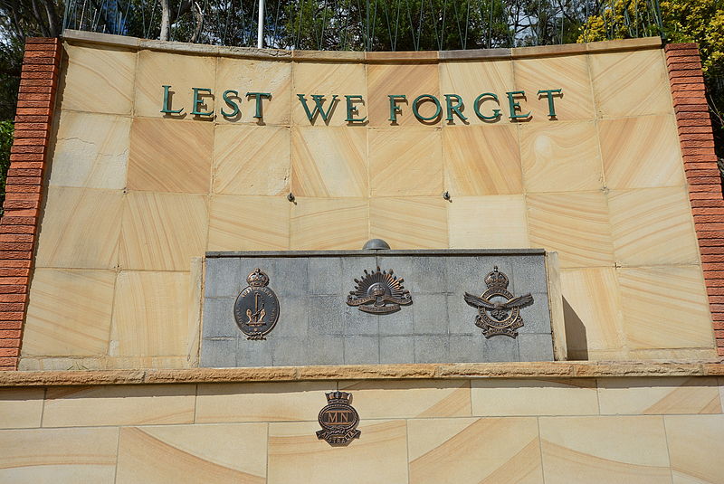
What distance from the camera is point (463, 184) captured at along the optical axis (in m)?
9.65

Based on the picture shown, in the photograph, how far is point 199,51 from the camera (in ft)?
32.4

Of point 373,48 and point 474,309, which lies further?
point 373,48

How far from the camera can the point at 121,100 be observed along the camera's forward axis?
955 centimetres

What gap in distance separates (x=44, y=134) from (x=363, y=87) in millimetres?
4820

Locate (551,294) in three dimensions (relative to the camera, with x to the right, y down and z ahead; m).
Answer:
(2.33, 0.65, 7.71)

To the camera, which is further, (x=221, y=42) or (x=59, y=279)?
(x=221, y=42)

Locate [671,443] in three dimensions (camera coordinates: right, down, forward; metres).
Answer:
(3.46, 2.26, 7.02)

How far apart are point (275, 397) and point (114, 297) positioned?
10.2 feet

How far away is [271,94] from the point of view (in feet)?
32.6

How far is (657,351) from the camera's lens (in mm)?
8547

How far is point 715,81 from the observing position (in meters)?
14.1

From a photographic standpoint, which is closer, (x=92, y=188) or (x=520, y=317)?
(x=520, y=317)

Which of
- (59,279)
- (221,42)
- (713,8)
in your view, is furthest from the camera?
(221,42)

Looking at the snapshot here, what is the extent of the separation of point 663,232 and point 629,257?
2.05ft

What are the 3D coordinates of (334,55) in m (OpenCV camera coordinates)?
(-0.45, -3.01, 10.11)

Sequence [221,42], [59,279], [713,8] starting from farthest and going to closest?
[221,42] → [713,8] → [59,279]

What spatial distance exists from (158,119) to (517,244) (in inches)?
226

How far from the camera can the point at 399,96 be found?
32.9ft

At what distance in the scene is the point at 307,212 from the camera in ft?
31.2

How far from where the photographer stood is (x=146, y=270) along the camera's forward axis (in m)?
8.87

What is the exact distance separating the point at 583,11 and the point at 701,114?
9.60m

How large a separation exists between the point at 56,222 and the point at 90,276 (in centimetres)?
95
